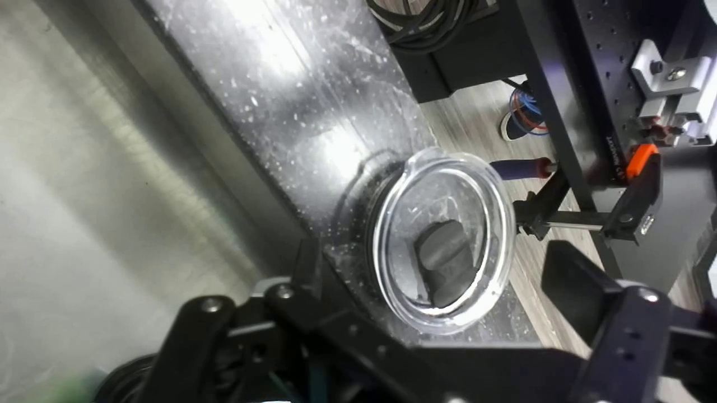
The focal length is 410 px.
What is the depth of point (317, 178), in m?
0.172
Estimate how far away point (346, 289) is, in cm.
18.8
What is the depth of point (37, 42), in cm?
23.1
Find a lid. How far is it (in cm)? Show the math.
Position in the image: (441, 234)
Edge pixels: (424, 332), (456, 153)
Apparent size = sqrt((456 - 424)**2 + (332 - 153)**2) = 182 px
True size ~ 8.5 cm
Depth = focal length * true size / apparent size = 410 * 8.5 / 182 = 19.1 cm
